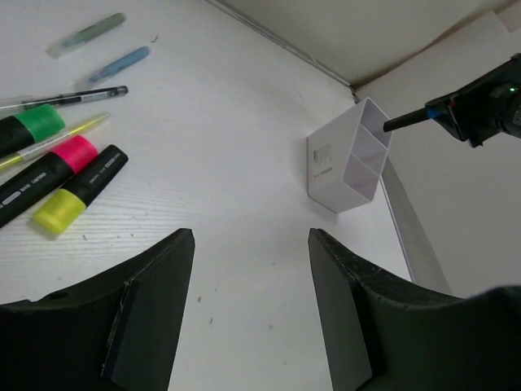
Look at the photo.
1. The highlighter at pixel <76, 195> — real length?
10.2 centimetres
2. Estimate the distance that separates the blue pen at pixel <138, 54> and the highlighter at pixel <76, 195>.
20.9 centimetres
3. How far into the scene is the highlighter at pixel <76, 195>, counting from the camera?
27.7 centimetres
